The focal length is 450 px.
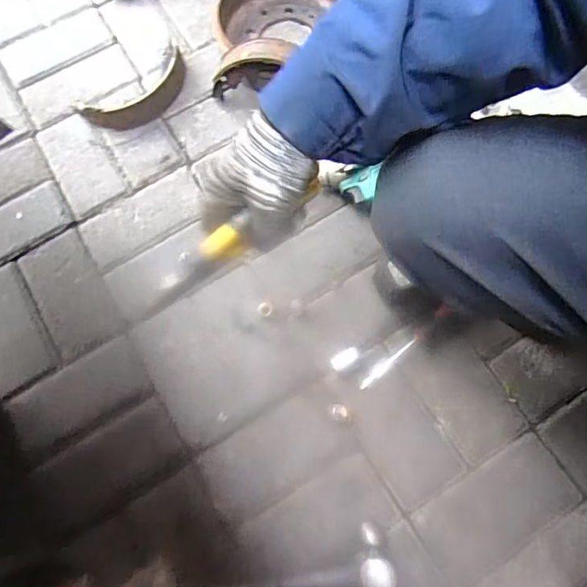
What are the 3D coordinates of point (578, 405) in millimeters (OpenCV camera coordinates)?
(377, 147, 585)

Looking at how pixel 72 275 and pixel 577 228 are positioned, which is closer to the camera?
pixel 577 228

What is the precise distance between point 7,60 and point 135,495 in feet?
2.638

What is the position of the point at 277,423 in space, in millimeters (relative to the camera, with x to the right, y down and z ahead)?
(-21, 174, 598)

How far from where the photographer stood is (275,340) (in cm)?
63.2

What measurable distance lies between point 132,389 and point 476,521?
47.1cm

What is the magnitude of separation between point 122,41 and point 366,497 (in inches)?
34.21

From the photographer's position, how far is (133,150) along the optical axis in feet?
2.457

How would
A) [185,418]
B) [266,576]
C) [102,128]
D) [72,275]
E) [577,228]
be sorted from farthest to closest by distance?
[102,128]
[72,275]
[185,418]
[266,576]
[577,228]

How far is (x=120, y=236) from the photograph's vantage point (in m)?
0.698

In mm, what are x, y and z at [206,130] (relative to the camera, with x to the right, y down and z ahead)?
(-145, -273, 753)

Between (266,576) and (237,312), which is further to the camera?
(237,312)

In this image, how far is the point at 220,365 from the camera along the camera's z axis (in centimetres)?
62.1

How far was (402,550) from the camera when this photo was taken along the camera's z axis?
20.89 inches

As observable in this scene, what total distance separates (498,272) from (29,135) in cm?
79.5

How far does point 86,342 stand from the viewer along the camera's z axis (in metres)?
0.640

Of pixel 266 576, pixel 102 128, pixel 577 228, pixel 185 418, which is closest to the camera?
pixel 577 228

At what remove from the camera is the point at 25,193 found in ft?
2.399

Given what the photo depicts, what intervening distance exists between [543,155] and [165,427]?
1.698 ft

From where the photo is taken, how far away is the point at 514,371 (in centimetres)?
60.4

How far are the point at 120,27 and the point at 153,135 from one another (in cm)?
25.5

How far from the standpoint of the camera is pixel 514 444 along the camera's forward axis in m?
0.572

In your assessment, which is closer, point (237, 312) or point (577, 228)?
point (577, 228)
